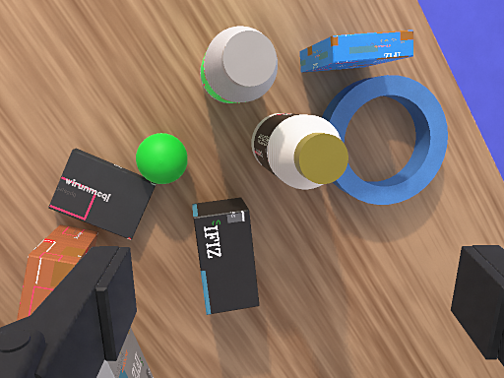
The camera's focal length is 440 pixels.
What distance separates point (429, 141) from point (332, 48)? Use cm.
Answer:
14.0
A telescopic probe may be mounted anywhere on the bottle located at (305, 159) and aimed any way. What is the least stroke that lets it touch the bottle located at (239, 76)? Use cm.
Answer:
2.3
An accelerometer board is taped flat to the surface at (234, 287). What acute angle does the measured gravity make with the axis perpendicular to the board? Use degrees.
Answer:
0
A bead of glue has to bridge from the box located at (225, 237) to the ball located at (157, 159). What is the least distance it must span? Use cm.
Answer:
2.7
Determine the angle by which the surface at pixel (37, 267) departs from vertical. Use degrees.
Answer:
90
